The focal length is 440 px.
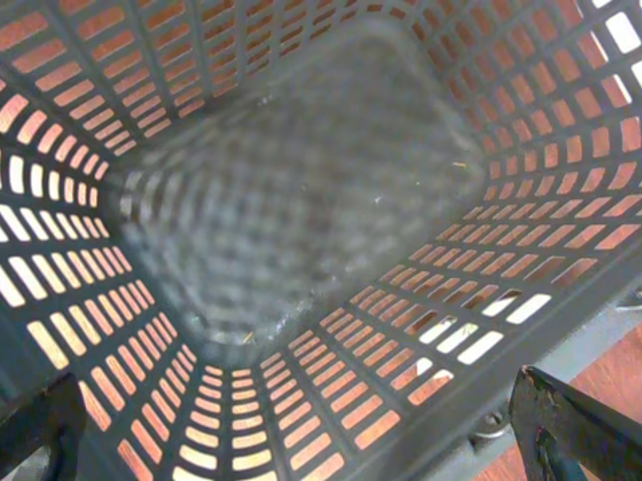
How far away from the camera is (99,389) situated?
21.6cm

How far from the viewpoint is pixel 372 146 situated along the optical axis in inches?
18.02

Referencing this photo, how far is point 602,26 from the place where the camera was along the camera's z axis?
0.294 metres

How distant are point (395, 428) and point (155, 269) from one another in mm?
294

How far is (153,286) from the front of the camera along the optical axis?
0.407 metres

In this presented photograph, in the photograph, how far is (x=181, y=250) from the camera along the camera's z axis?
16.41 inches

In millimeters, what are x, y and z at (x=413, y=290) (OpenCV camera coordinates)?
(76, 41, 360)

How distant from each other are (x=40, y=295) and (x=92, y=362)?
44mm

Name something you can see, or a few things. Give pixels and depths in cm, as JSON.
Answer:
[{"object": "grey basket", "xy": [313, 229], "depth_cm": 44.1}]

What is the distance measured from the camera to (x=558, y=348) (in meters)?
0.198

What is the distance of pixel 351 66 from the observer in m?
0.458

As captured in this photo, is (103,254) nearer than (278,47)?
Yes

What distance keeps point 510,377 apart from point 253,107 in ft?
1.130

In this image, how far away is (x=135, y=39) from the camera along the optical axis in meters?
0.274

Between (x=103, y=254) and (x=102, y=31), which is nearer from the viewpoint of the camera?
(x=102, y=31)

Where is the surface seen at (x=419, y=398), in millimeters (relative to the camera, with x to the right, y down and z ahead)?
(47, 76, 210)

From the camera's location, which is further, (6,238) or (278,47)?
(278,47)

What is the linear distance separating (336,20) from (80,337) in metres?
0.372
